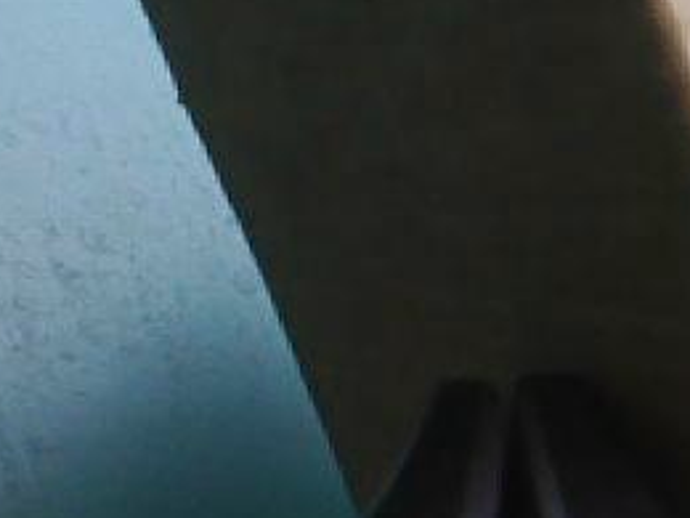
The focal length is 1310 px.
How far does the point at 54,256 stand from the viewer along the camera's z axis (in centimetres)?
44.6

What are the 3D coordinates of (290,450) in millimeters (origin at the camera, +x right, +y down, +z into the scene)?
(-17, 62, 446)

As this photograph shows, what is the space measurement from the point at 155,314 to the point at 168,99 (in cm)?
9.3

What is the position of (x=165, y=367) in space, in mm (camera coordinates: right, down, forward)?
(-57, 35, 442)

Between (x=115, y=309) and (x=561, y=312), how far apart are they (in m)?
0.34

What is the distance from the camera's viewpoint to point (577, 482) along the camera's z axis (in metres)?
0.10

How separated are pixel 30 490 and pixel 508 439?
31.4 centimetres

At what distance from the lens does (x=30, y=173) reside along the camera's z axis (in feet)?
1.50

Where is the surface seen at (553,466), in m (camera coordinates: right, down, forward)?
(0.015, 0.015, 0.098)

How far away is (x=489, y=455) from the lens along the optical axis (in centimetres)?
10.1

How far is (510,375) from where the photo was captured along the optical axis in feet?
0.43

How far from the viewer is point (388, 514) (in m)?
0.09

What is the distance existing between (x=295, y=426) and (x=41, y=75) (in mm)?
155

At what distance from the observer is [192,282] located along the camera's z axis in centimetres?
46.3

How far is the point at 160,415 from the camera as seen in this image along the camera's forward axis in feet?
1.42

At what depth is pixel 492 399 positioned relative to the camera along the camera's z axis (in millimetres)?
112

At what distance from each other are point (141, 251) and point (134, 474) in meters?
0.08
